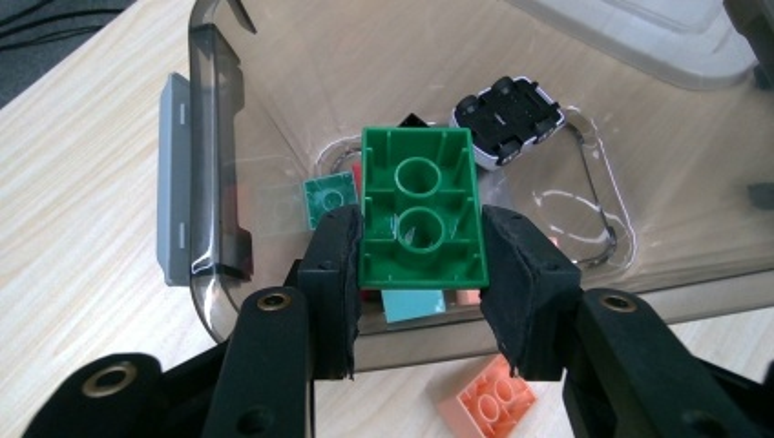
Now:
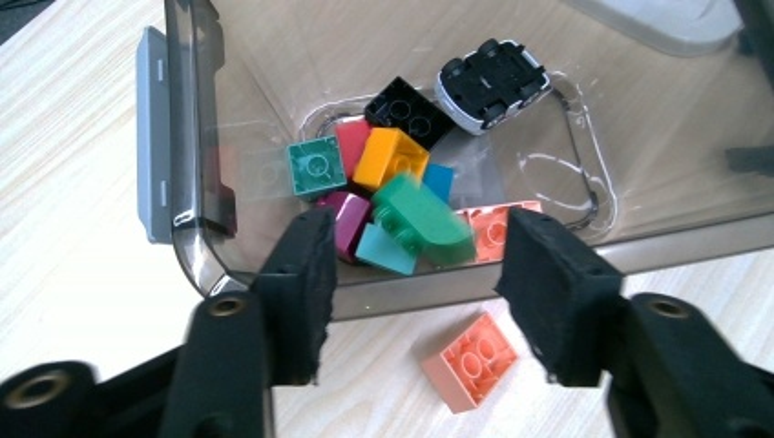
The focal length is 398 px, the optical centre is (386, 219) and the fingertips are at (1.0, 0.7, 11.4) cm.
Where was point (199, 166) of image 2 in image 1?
[218, 211]
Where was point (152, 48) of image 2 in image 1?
[175, 94]
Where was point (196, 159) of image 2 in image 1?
[214, 204]
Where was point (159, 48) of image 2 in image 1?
[182, 93]
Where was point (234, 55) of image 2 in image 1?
[252, 94]
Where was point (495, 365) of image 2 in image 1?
[514, 408]
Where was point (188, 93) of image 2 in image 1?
[209, 136]
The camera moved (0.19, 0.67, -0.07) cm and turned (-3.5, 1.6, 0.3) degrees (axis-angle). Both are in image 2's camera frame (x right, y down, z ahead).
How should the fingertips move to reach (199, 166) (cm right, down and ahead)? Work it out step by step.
Match in image 1: (218, 211)
Lens distortion: small
With the camera's turn undone = (218, 211) rotated by (3.5, -1.6, -0.3) degrees = (204, 187)
Disparity in y = 187 - 166 = 21 px
Pixels from centre = 187 - 219 = -32 px
Depth = (focal length * move down - pixels from centre * move ahead) / disparity = (398 * 0.67 - (-32) * (-0.07)) / 21 = (266.66 - 2.24) / 21 = 264.42 / 21 = 12.6 cm
Right of the camera = (x - centre x) * depth / focal length = (199 - 386) * 12.6 / 398 = -5.9 cm
Down from the camera = (y - centre y) * depth / focal length = (166 - 219) * 12.6 / 398 = -1.7 cm
Offset = (right, down, depth) - fingertips = (-5.9, -1.7, 12.6) - (1.0, 0.7, 11.4) = (-6.9, -2.4, 1.2) cm
Between the fingers? no
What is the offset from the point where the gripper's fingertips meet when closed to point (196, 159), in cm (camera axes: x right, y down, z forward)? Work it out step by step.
Match in image 1: (214, 204)
Lens distortion: small
With the camera's turn undone = (214, 204) rotated by (3.5, -1.6, -0.3) degrees = (200, 180)
Disparity in y = 180 - 159 = 21 px
Pixels from centre = 180 - 219 = -39 px
Depth = (focal length * move down - pixels from centre * move ahead) / disparity = (398 * 0.67 - (-39) * (-0.07)) / 21 = (266.66 - 2.73) / 21 = 263.93 / 21 = 12.6 cm
Right of the camera = (x - centre x) * depth / focal length = (196 - 386) * 12.6 / 398 = -6.0 cm
Down from the camera = (y - centre y) * depth / focal length = (159 - 219) * 12.6 / 398 = -1.9 cm
Offset = (right, down, depth) - fingertips = (-6.0, -1.9, 12.6) - (1.0, 0.7, 11.4) = (-7.0, -2.6, 1.2) cm
Between the fingers? no
